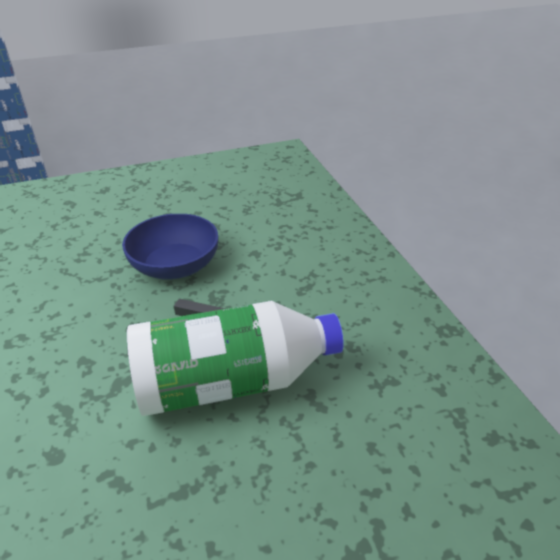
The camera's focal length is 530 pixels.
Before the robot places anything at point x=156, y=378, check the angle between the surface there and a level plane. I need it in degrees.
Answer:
57
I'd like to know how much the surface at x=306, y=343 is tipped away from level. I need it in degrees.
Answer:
60
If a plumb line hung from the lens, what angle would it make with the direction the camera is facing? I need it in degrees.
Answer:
51
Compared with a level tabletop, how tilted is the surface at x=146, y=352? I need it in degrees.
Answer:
25
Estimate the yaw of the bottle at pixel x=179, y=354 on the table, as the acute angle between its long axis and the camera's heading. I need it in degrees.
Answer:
77
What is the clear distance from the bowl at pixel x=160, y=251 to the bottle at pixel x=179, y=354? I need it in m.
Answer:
0.086
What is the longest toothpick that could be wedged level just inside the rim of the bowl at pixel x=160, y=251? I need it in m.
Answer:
0.086
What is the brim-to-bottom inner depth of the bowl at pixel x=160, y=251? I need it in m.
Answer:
0.026
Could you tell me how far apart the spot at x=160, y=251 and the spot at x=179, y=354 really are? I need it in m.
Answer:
0.208
